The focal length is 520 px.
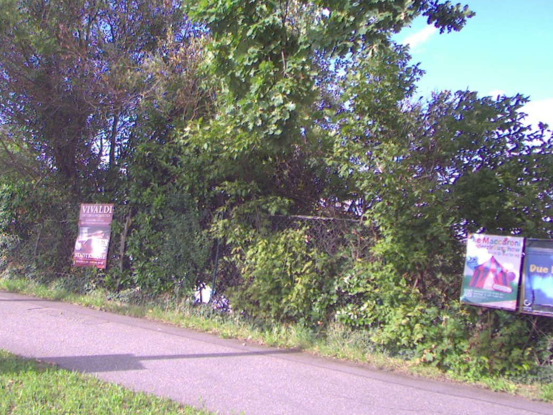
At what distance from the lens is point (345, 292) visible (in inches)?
300

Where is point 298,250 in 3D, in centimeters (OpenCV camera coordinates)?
(29, 61, 763)

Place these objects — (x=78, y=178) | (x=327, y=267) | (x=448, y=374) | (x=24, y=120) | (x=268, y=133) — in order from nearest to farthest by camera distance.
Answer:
(x=268, y=133) → (x=448, y=374) → (x=327, y=267) → (x=24, y=120) → (x=78, y=178)

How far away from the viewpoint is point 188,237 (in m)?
8.62

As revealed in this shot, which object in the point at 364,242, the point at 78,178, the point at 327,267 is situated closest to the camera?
the point at 327,267

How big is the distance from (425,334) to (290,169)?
4125 mm

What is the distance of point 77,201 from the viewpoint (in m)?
10.4

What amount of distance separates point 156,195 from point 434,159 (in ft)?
15.0

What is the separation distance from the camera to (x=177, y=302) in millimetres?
8518

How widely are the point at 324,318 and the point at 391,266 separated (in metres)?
1.61

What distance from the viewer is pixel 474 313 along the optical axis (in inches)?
282

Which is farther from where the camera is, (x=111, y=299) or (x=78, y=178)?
(x=78, y=178)

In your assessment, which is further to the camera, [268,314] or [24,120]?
[24,120]

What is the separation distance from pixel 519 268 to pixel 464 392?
1.67 metres

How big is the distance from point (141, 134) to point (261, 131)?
5.69 meters

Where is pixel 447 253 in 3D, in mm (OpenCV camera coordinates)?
(2162, 592, 7147)

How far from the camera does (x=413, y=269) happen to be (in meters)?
7.05

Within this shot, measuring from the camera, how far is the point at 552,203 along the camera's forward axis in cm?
704

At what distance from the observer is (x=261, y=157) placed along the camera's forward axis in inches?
330

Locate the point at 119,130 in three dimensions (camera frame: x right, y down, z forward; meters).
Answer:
(-2.95, -1.40, 9.60)

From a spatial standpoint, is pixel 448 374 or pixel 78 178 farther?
pixel 78 178

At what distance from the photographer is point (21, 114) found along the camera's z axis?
982 cm

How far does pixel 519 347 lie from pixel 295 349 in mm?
2682
